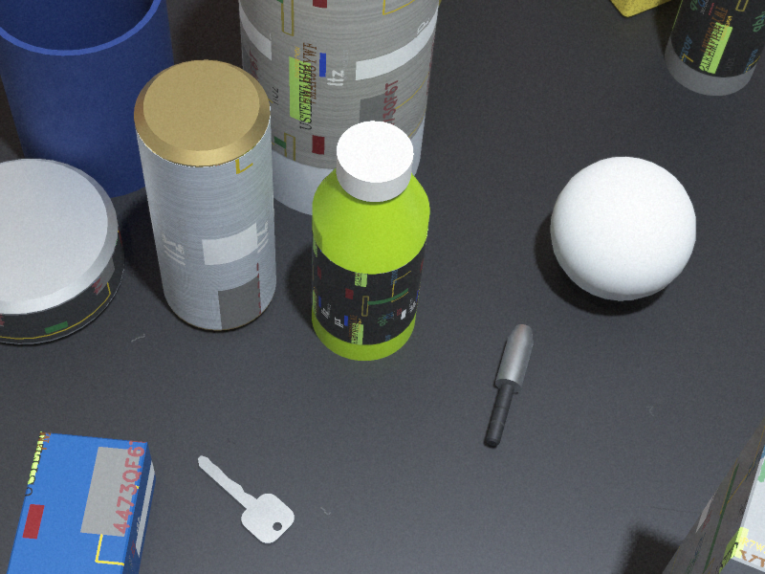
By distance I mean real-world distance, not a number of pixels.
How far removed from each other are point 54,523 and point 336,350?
0.153 m

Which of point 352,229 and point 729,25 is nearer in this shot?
point 352,229

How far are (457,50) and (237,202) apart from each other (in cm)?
22.7

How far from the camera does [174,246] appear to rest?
56.6 centimetres

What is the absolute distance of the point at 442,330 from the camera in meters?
0.629

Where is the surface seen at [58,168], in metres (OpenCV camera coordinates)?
(-0.151, -0.055, 0.624)

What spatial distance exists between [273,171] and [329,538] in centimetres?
18.1

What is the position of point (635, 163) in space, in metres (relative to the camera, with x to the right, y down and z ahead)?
(0.114, -0.056, 0.607)

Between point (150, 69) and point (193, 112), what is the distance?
0.096 metres

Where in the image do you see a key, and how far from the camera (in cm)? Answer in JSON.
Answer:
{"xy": [256, 510], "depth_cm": 57.4}

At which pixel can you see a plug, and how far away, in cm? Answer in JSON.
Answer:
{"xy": [510, 378], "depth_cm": 60.4}

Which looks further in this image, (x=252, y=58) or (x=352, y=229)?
(x=252, y=58)

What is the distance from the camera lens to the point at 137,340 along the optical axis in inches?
24.34

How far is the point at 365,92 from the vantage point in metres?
0.581

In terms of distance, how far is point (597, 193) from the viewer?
23.54 inches

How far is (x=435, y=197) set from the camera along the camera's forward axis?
26.34 inches

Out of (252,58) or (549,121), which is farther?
(549,121)

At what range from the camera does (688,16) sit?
0.684m

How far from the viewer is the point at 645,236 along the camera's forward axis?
1.938 feet
